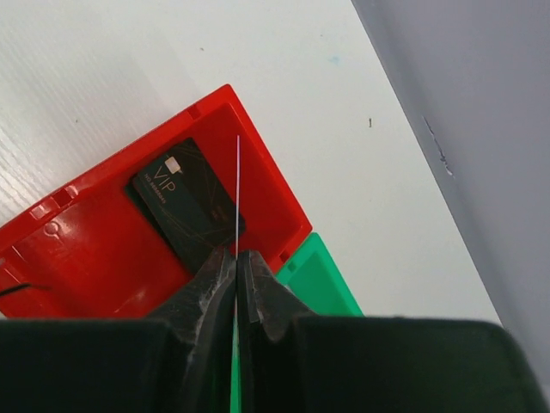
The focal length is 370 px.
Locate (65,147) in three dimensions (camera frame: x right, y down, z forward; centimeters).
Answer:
(-14.2, -4.0, 23.9)

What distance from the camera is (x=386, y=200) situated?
18.24 inches

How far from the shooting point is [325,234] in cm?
39.3

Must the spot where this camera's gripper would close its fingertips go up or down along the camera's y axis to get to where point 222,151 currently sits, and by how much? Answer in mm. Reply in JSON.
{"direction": "up", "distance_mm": 58}

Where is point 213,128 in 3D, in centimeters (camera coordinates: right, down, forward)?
(-4.3, -5.4, 25.5)

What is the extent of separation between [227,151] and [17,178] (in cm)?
13.8

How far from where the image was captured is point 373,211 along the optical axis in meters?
0.45

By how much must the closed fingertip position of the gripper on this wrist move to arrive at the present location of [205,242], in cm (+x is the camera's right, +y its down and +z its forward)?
(-3.8, 1.0, 13.4)

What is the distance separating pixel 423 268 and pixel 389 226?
0.294ft

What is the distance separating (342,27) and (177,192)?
0.29 meters

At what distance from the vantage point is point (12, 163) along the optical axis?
0.717 feet

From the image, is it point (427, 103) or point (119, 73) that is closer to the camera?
point (119, 73)

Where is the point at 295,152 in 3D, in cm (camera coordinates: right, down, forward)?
(1.9, -5.4, 37.4)

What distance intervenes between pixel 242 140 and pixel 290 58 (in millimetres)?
170

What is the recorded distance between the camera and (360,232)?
42.9 centimetres

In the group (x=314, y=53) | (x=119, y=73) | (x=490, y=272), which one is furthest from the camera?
(x=490, y=272)

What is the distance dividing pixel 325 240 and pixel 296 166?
8.4 cm

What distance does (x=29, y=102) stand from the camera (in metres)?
0.23

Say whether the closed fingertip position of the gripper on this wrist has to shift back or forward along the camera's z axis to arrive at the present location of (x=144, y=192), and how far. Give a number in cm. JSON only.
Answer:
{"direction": "forward", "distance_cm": 10.8}

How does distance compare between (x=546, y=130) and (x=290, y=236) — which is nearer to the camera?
(x=290, y=236)

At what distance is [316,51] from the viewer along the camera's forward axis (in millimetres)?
401

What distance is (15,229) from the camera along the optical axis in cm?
16.7

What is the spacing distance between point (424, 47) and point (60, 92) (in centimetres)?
41.5

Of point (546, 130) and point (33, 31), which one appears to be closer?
point (33, 31)

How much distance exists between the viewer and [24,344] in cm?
2.9

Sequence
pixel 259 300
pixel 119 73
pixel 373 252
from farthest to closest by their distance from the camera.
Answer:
pixel 373 252 > pixel 119 73 > pixel 259 300

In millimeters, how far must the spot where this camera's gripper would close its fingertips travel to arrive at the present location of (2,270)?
129
